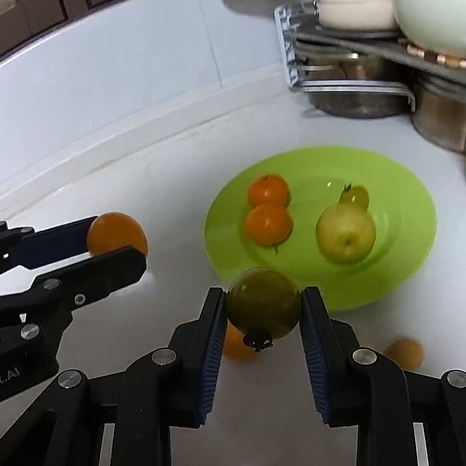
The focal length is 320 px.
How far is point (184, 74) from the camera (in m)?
0.50
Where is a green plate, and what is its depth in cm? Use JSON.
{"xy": [317, 174], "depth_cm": 36.4}
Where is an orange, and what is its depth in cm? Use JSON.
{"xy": [112, 230], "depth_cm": 14.8}
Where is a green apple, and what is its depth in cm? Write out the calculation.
Location: (346, 230)
Endpoints: (345, 203), (345, 263)
Size in the image = 263 − 203 = 60 px
Physical size ≈ 4.8 cm
Distance from the camera = focal length × physical size / size in the image = 320 × 4.8 / 60 = 25.6 cm
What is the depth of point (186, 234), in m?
0.34
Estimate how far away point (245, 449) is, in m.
0.17
